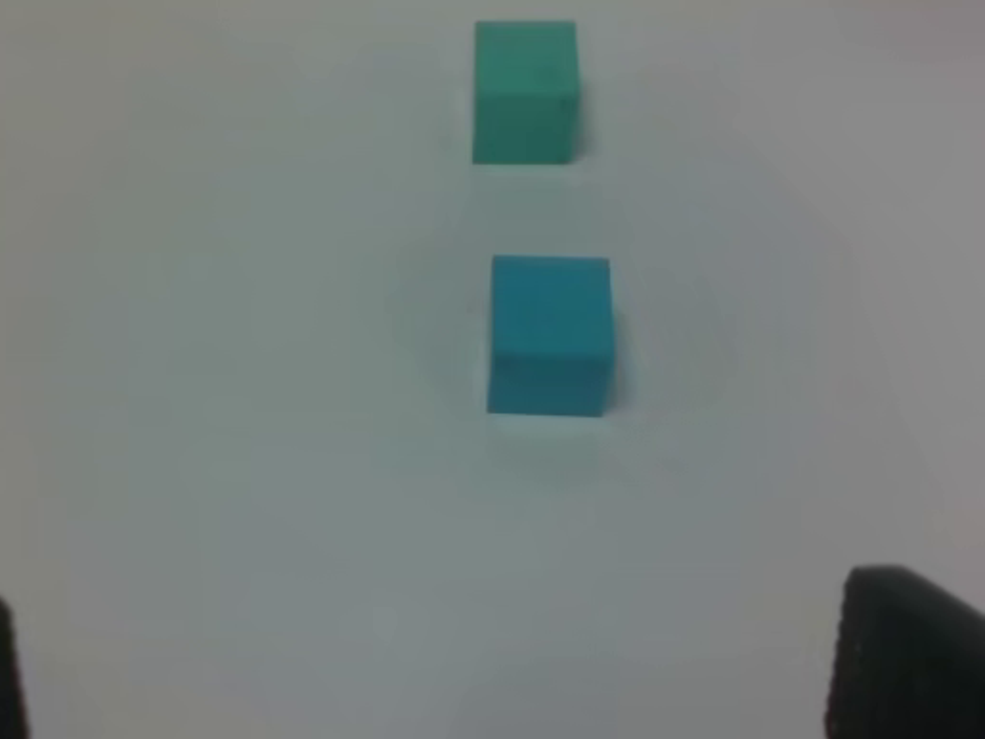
<question>Would translating the gripper in the image's +x direction increase its horizontal distance from the teal-green cube seen at (x=526, y=89)? Format: JSON</question>
<answer>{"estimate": false}</answer>
<question>keeping the gripper still, which horizontal direction in the frame should the blue cube seen at (x=549, y=335) go to line up with it? Format: JSON</question>
<answer>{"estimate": "left"}</answer>
<question>In the picture, does the path from the blue cube seen at (x=549, y=335) to the teal-green cube seen at (x=526, y=89) go down or up? Format: JSON</question>
<answer>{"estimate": "up"}</answer>
